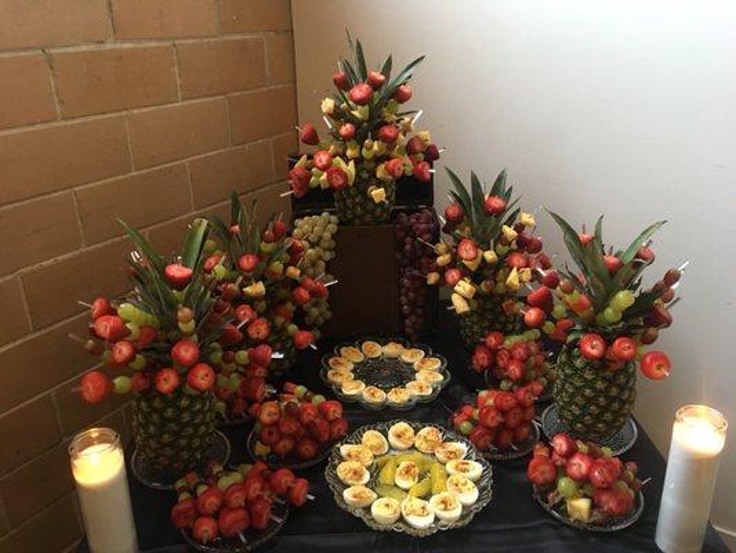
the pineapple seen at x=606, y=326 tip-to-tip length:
33 centimetres.
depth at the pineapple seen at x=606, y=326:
154 centimetres.
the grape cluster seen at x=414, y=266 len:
23 centimetres.
